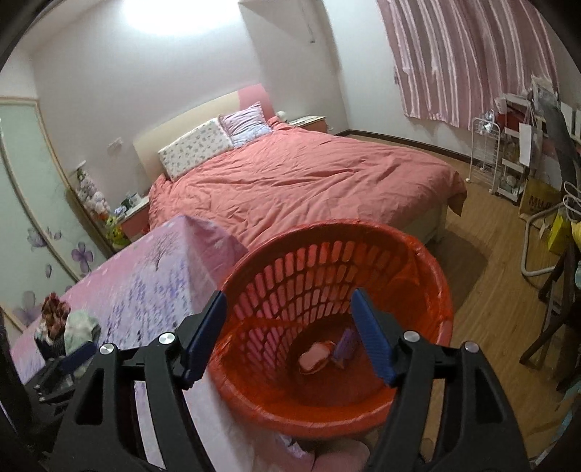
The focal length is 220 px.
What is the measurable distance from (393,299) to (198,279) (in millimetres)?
284

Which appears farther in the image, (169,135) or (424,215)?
(169,135)

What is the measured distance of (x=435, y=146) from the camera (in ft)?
5.990

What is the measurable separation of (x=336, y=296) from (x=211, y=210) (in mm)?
850

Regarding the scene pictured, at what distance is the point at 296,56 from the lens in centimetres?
200.0

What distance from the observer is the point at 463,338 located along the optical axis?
634 mm

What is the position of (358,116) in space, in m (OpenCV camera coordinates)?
(0.882, -1.556, 2.515)

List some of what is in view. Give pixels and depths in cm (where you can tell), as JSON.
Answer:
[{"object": "cup", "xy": [315, 357]}, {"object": "tissue pack", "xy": [346, 343], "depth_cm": 36.2}, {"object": "red basket", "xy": [444, 291], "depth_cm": 17.4}]

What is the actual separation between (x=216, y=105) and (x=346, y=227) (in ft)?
7.144

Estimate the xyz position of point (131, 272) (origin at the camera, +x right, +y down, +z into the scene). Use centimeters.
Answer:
(-30.7, 6.9, 35.2)

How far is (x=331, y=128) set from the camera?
2669 millimetres

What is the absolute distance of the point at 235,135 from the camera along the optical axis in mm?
1938

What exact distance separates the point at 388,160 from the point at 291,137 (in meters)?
0.991

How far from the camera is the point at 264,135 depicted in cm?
194.1

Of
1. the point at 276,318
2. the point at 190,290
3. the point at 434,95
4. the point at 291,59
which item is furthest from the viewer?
the point at 291,59

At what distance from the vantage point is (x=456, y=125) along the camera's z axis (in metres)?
1.400

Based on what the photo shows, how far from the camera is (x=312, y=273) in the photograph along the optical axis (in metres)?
0.355

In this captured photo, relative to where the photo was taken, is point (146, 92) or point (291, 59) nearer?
point (146, 92)
